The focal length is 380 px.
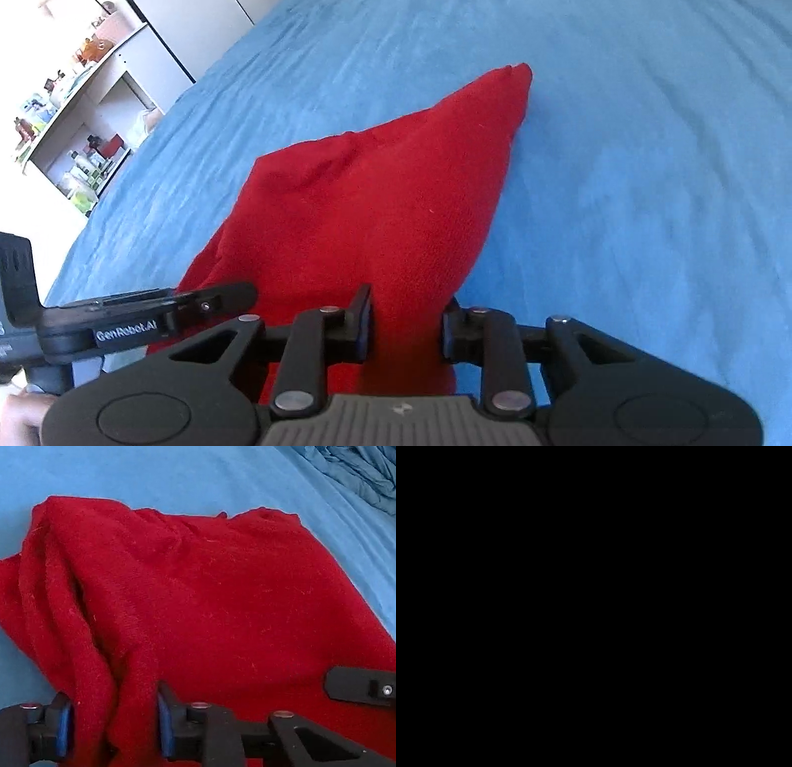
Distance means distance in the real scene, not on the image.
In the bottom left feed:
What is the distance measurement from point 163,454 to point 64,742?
37.3 centimetres

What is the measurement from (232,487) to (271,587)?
22.7cm

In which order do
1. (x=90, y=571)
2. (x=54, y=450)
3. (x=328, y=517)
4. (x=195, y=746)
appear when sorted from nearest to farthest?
1. (x=195, y=746)
2. (x=90, y=571)
3. (x=54, y=450)
4. (x=328, y=517)

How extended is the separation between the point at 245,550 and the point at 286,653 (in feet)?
0.231

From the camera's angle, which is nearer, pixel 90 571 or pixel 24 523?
pixel 90 571

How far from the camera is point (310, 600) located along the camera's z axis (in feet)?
0.723

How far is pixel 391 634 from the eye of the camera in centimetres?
35.5

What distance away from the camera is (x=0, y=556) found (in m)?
0.204

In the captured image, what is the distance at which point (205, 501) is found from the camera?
36.0 cm

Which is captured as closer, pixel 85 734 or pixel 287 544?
pixel 85 734

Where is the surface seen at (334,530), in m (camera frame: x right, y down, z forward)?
(0.177, -0.094, 0.454)

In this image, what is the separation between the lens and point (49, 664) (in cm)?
14.1

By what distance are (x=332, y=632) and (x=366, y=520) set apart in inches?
15.97

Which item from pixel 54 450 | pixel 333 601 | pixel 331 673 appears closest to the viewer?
pixel 331 673

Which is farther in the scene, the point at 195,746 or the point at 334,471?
the point at 334,471

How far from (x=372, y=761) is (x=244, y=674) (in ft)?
0.348

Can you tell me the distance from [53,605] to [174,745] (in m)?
0.084

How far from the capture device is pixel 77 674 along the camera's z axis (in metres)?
0.131

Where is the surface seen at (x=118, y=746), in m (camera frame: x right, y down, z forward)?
(-0.026, 0.048, 0.121)

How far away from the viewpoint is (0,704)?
14.8 centimetres

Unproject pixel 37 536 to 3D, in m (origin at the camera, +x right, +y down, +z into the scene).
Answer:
(-0.083, -0.038, 0.183)

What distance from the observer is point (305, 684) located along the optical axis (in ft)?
0.625

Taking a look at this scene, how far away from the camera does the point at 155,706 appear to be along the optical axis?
0.130 meters
